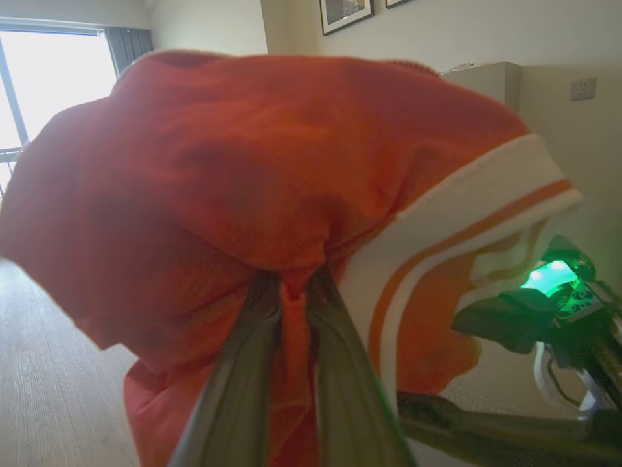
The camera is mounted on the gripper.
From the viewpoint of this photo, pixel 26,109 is 265 cm away.
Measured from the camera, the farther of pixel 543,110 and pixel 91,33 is pixel 91,33.
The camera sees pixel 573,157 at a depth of 137 cm.
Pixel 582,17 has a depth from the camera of 118 cm.
